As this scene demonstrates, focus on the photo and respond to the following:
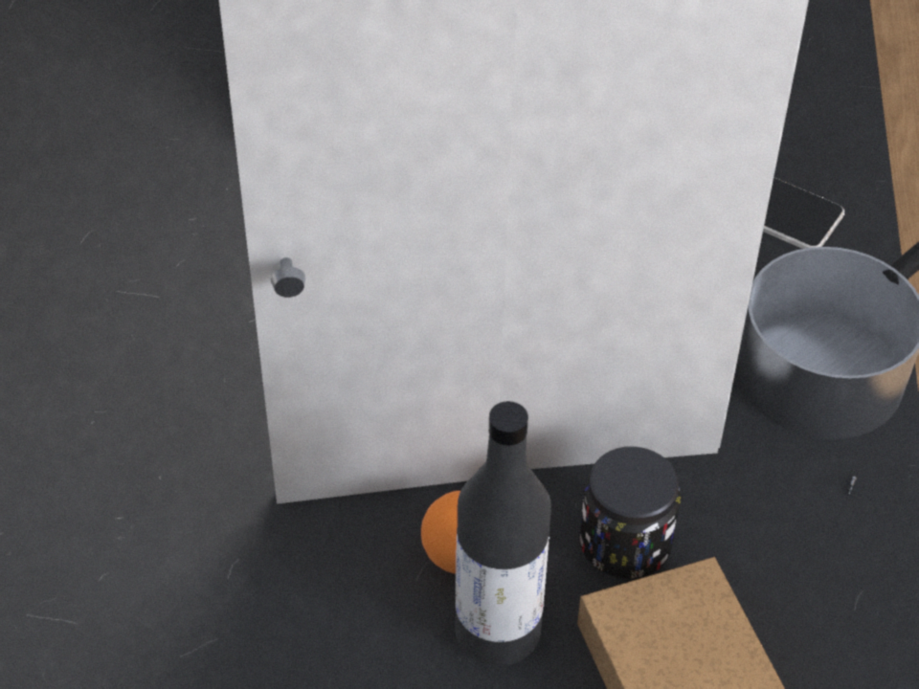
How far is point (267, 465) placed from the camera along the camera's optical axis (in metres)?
1.68

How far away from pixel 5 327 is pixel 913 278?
171.0 centimetres

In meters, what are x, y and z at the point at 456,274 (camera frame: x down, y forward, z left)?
(-0.058, 1.453, 0.003)

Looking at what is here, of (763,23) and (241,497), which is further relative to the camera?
(241,497)

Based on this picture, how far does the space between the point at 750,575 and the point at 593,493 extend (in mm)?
178

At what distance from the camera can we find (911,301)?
1.72 metres

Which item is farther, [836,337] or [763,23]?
[836,337]

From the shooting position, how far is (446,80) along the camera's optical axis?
1295mm

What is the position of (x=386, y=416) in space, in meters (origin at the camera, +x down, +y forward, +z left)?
(0.065, 1.579, 0.065)

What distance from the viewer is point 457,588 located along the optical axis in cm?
150.3

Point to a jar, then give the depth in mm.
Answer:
[630, 512], 1533 mm

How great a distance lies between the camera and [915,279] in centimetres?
298.0

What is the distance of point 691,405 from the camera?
1638mm

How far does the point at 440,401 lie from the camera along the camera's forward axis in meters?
1.57

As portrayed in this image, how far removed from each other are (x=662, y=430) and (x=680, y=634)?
8.87 inches

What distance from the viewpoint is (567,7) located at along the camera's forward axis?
1270mm

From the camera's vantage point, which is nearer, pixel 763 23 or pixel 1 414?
pixel 763 23

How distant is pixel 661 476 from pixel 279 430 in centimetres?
34.1
